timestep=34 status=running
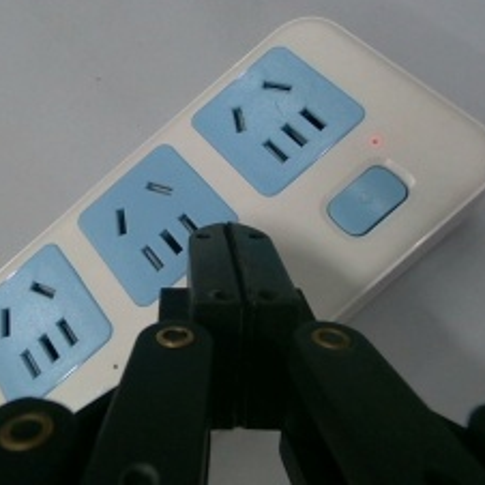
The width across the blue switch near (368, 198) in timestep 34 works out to 11 millimetres.
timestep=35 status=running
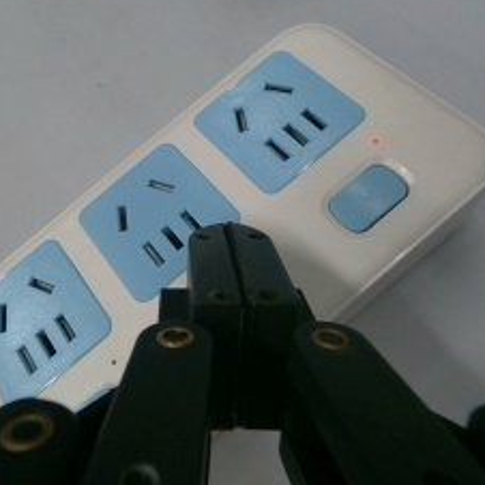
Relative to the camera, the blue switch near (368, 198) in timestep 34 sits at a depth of 110 millimetres.
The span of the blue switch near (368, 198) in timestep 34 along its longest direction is 18 millimetres.
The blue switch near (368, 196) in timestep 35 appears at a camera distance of 111 millimetres.
